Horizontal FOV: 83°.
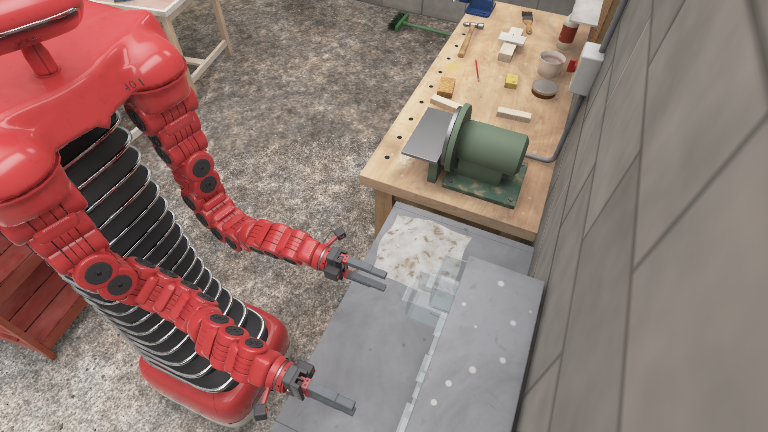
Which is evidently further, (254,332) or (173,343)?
(254,332)

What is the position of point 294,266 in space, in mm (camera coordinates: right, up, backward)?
(-472, -267, -2305)

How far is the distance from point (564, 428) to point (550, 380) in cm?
13.3

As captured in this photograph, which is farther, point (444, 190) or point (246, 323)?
point (246, 323)

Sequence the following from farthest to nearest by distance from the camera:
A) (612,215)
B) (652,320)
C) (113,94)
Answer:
(113,94), (612,215), (652,320)

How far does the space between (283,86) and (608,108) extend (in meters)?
2.827

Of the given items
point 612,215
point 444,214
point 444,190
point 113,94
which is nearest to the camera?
point 612,215

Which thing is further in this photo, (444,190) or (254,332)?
(254,332)

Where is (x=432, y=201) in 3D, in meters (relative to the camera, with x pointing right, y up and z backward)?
(0.162, 0.049, -1.462)

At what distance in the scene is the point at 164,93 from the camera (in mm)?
930

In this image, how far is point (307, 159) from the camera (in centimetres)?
282.1

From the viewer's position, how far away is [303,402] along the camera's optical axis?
1016 mm

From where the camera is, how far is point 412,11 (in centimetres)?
408.7

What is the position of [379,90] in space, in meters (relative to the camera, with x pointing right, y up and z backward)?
(-0.034, 0.952, -3.313)

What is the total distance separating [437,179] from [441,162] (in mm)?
95

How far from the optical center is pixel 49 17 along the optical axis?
65.3cm

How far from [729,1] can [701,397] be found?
1.263ft

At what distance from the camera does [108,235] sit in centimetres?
116.3

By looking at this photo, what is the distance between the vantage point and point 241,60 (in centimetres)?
353.0

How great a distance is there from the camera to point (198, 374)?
160.4 centimetres

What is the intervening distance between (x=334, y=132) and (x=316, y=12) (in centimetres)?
172.6

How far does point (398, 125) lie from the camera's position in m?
1.688

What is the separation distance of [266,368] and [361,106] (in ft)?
8.399
